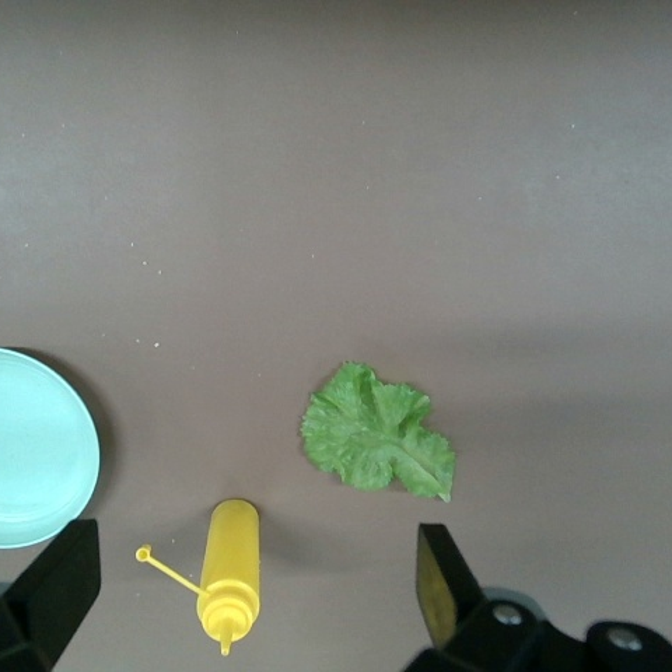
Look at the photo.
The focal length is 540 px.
Input: With the leaf as the goal, is the required motion of the yellow squeeze bottle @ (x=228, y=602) to the left or to the right in the image?
Output: Right.
Input: Hey, in this wrist-cam shot, is the yellow squeeze bottle down or up from the leaf?
Output: Down.
